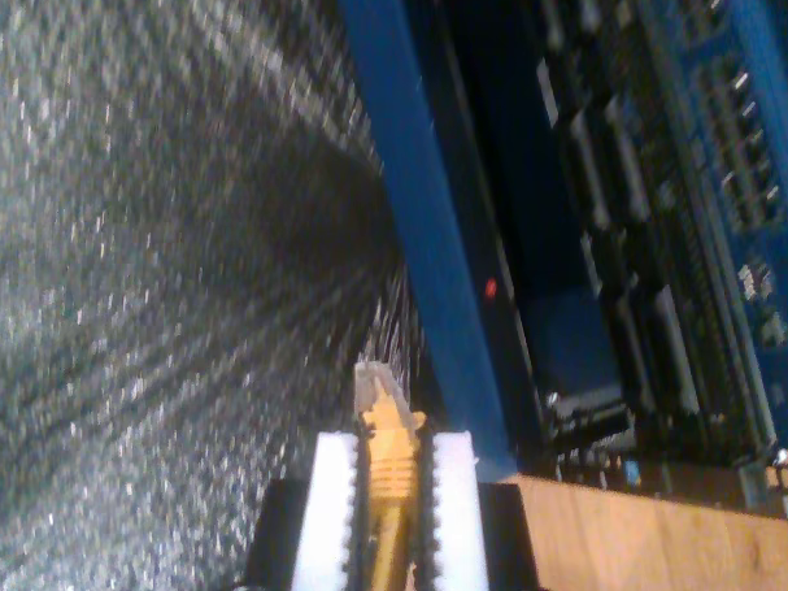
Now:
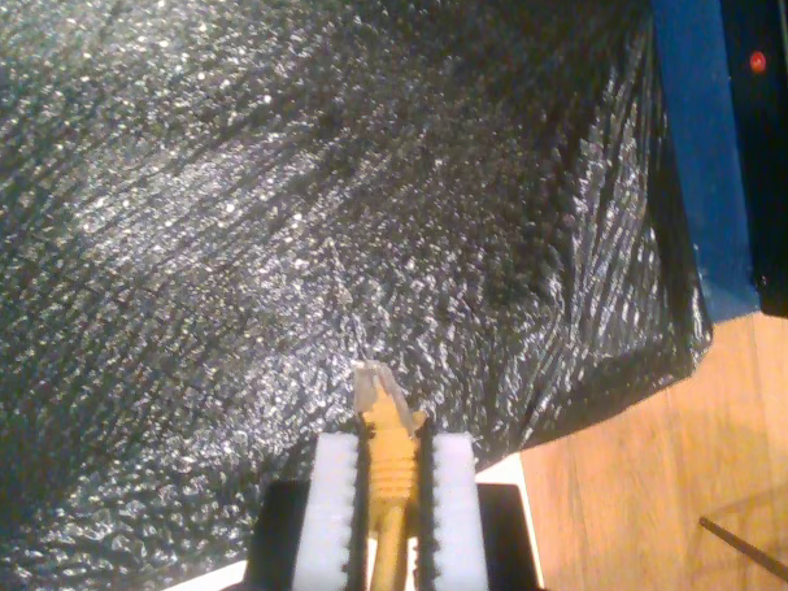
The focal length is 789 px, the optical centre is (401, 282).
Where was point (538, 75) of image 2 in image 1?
[322, 310]
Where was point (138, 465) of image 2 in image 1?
out of view
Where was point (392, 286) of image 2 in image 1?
[211, 481]
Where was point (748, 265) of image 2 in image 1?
[504, 436]
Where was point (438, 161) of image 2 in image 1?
[246, 379]
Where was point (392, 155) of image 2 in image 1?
[208, 377]
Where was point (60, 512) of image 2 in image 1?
out of view
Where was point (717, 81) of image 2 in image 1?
[465, 299]
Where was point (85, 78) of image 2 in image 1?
out of view
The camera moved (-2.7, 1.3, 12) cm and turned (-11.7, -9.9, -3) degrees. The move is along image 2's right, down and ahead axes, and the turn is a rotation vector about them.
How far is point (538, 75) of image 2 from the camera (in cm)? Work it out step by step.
Same point in image 1: (322, 310)
Lens distortion: small
Without the rotation = (322, 310) rotated by (11.7, 9.9, 3) degrees = (462, 147)
Shift in x = 462 - 538 = -76 px
Pixels from centre = 462 - 401 = 61 px
Depth = (focal length × move right - pixels from centre × move ahead) / shift = (789 × (-2.7) - 61 × 12) / (-76) = (-2130.3 - 732) / (-76) = -2862.3 / (-76) = 37.7 cm
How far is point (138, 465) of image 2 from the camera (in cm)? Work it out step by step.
Same point in image 1: out of view, so can't triangulate
Estimated depth ≈ 32.8 cm
